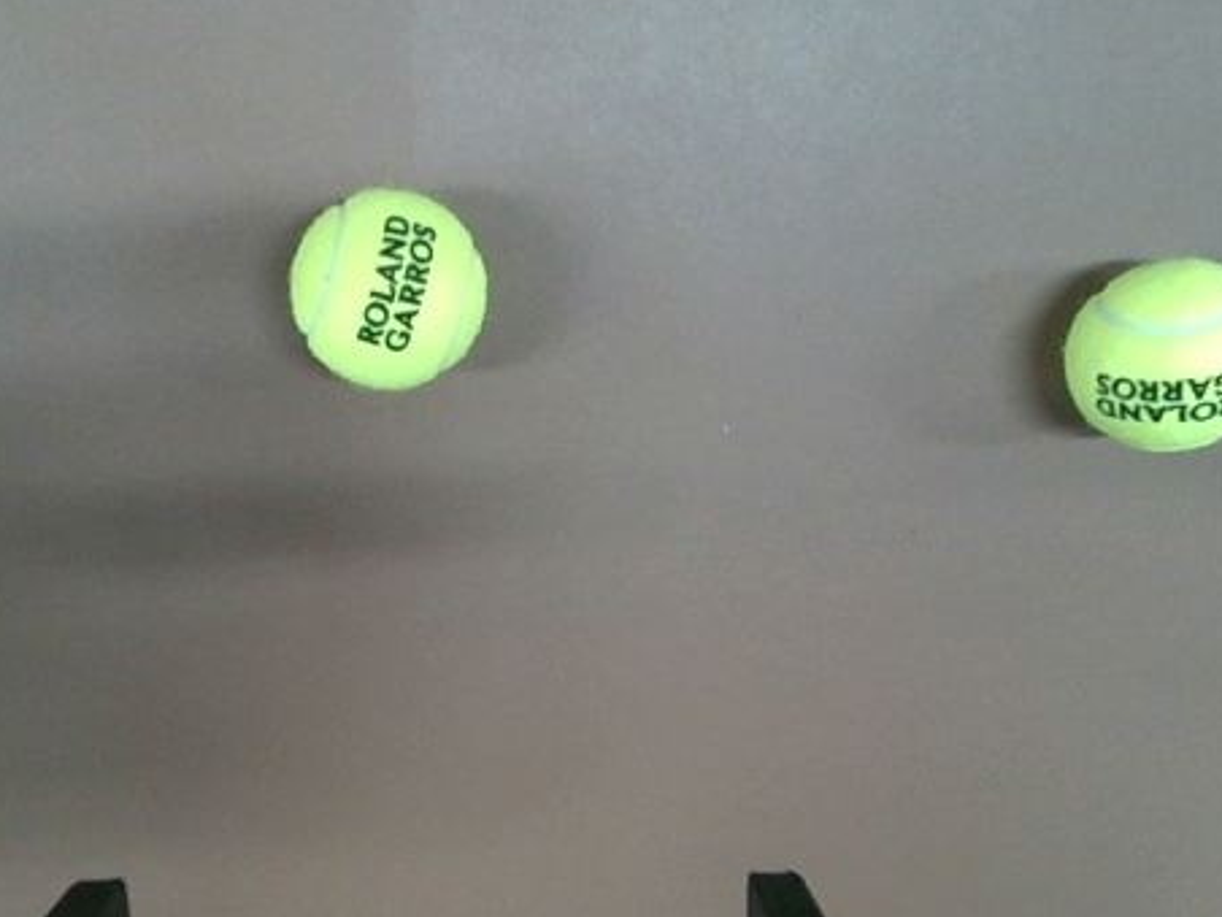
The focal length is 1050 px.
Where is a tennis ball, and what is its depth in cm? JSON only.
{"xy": [1180, 353], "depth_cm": 35.3}
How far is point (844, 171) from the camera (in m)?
0.39
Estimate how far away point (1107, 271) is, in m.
0.40
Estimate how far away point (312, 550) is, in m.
0.43
